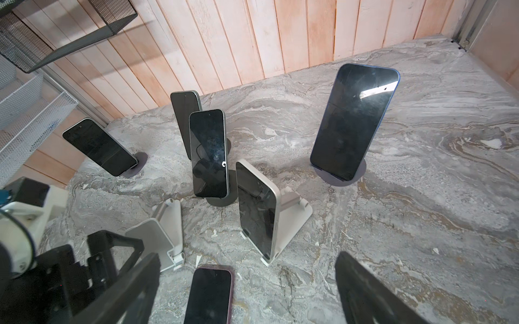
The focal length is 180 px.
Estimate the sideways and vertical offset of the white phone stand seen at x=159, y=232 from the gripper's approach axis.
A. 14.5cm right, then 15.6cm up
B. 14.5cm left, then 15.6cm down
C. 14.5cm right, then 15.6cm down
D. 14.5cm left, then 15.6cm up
B
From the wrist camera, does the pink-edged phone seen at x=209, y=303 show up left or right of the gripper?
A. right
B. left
B
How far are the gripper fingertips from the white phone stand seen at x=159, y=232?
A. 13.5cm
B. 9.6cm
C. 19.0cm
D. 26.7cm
D
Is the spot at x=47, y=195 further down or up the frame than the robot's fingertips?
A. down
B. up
B
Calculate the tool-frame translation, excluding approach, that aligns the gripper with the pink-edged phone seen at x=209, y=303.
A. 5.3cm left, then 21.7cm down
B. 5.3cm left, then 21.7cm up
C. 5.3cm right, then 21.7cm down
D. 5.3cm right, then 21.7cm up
A
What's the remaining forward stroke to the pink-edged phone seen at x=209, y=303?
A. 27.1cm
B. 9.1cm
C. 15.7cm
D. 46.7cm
B
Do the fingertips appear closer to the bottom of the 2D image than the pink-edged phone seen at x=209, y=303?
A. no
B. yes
A
